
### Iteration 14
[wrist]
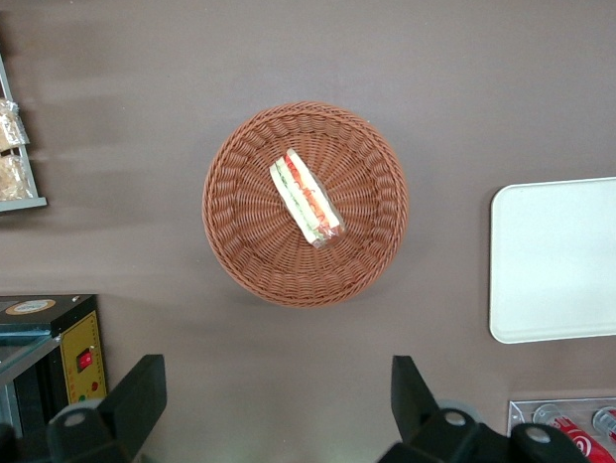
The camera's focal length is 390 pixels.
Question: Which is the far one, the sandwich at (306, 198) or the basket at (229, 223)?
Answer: The basket.

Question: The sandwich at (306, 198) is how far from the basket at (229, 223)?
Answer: It comes to 144 mm.

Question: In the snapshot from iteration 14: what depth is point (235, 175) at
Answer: It's about 574 mm away.


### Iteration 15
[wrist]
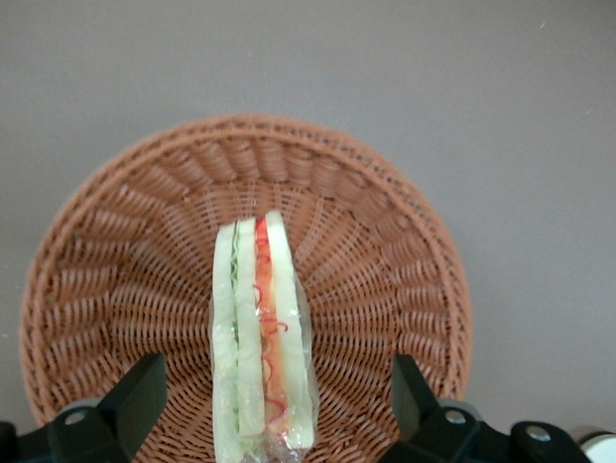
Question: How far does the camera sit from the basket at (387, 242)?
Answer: Maybe 283 mm.

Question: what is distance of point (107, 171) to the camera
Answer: That's 239 mm.

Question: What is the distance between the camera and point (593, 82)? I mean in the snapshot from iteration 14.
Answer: Roughly 576 mm from the viewpoint.


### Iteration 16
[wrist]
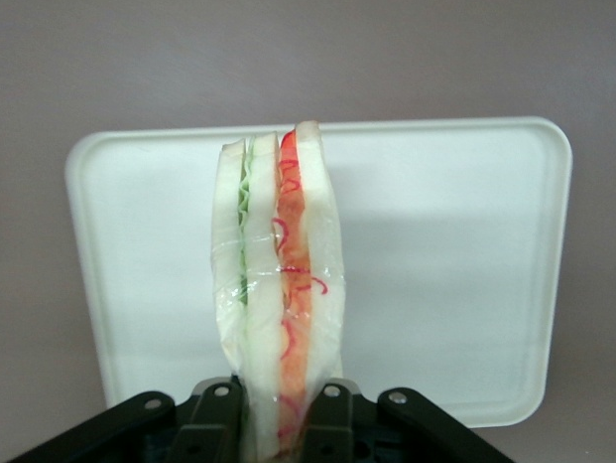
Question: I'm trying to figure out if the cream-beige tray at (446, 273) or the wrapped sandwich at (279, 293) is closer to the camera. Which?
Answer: Pretty sure it's the wrapped sandwich.

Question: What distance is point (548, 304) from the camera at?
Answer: Around 327 mm.


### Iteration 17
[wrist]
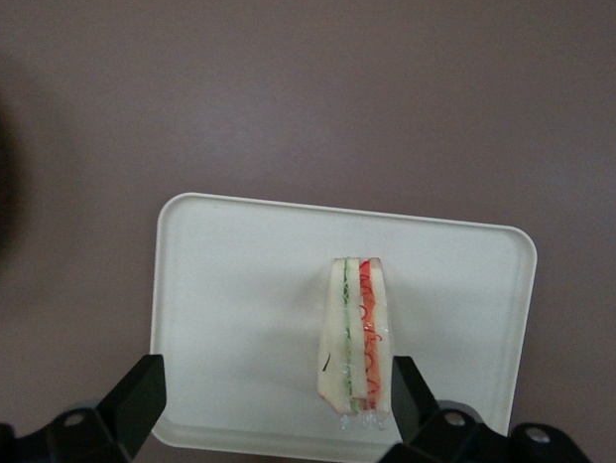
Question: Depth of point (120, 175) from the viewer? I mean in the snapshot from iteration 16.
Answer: I'd say 295 mm.

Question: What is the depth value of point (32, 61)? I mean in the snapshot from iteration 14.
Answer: Point (32, 61) sits about 564 mm away.


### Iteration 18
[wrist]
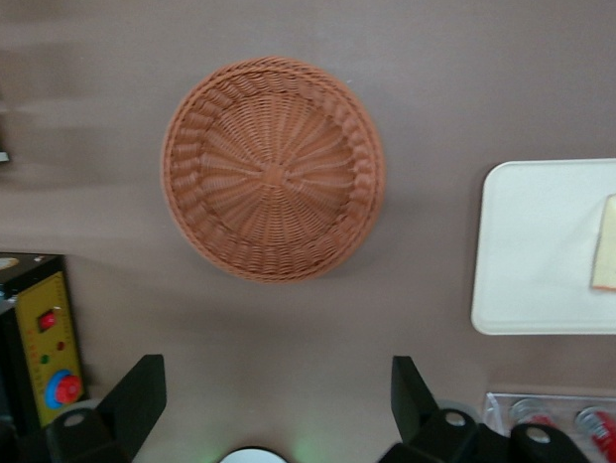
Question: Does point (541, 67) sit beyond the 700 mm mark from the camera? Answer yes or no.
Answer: no

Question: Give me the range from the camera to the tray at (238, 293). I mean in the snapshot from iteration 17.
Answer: I'd estimate 391 mm.

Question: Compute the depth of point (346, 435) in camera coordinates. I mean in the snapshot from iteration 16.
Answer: It's roughly 90 mm from the lens.

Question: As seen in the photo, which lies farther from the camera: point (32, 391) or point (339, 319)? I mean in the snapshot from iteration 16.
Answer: I think point (32, 391).

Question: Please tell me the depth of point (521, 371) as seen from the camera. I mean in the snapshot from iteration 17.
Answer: Roughly 398 mm from the viewpoint.

